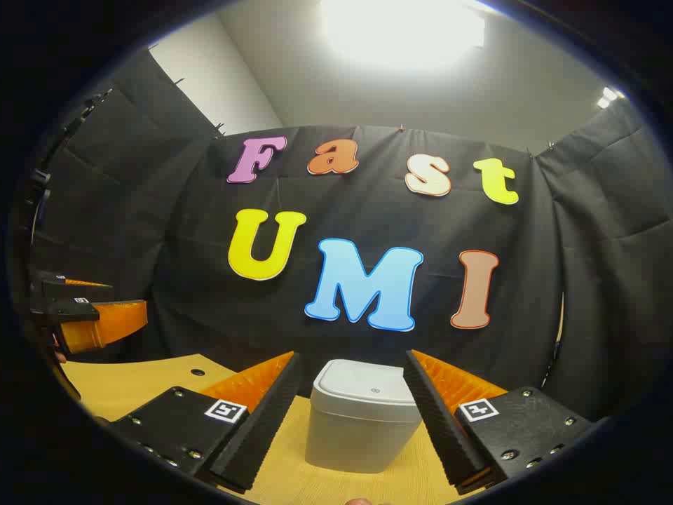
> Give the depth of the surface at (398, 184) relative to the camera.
0.781 metres
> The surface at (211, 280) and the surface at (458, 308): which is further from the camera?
the surface at (211, 280)
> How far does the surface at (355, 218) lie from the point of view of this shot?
0.765 metres
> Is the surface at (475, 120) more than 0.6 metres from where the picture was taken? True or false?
true
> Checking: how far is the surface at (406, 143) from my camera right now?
0.848 metres
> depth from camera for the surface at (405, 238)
0.713 metres
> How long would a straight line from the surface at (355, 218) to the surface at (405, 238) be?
0.189 metres
